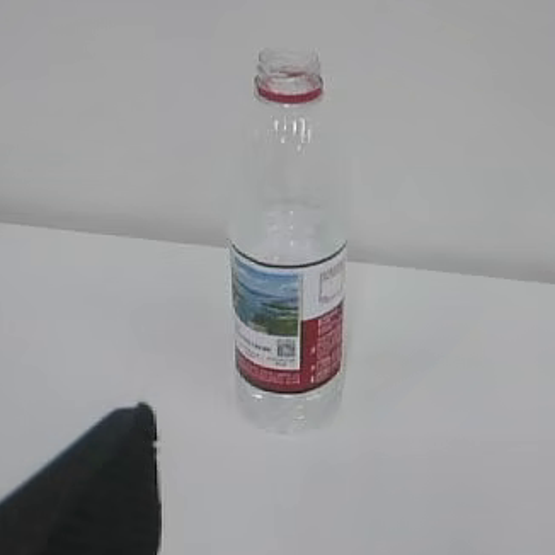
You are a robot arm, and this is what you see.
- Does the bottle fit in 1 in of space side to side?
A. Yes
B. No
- B.
